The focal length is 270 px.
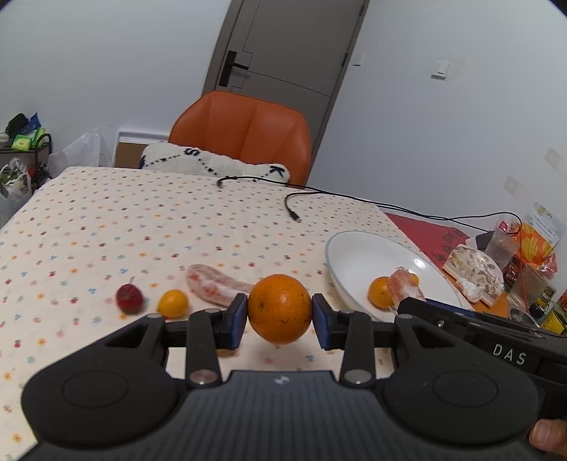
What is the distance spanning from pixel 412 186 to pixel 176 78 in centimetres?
142.3

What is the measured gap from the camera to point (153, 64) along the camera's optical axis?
1169 millimetres

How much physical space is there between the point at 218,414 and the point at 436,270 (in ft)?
1.288

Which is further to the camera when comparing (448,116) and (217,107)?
(448,116)

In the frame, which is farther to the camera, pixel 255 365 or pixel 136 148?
pixel 136 148

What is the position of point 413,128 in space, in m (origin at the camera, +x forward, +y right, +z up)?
(1.057, 0.618, 0.511)

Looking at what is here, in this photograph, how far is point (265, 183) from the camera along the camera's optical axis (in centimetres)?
55.5

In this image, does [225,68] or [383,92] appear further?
[225,68]

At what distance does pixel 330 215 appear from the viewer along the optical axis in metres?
0.507

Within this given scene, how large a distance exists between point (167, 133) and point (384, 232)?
1443mm

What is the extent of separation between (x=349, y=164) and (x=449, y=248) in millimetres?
1015

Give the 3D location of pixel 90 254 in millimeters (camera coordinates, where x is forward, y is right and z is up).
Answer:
(227, -203, -19)

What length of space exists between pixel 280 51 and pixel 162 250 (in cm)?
160.0

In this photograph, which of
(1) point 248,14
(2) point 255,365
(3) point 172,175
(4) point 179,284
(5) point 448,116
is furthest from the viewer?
(1) point 248,14

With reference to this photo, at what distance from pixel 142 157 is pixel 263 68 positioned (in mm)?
1094

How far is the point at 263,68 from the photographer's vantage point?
1.390 m

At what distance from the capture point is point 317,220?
463 millimetres

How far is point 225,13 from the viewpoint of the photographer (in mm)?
1115

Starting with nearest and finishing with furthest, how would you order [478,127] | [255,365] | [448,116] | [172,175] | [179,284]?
[255,365] → [179,284] → [172,175] → [478,127] → [448,116]

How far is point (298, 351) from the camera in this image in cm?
21.7

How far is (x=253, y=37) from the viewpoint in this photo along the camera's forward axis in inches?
49.29

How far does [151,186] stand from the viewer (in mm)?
395

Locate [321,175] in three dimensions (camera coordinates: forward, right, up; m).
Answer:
(1.765, 0.276, 0.426)
